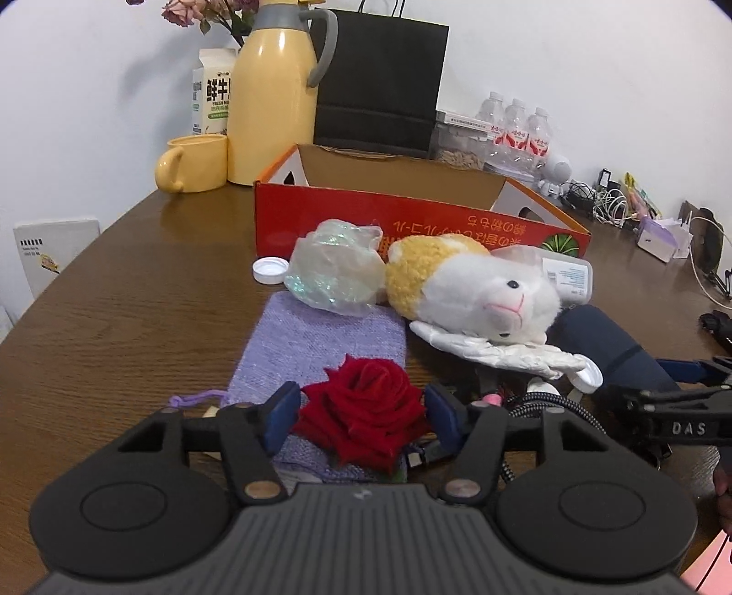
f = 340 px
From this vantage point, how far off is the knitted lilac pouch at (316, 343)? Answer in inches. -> 8.2 inches
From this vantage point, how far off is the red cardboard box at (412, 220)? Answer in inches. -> 10.5 inches
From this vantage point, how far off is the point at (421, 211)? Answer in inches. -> 10.4 inches
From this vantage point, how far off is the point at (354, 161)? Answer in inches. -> 17.7 inches
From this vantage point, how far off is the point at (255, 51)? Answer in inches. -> 14.5 inches
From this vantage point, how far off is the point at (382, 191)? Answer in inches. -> 18.8 inches
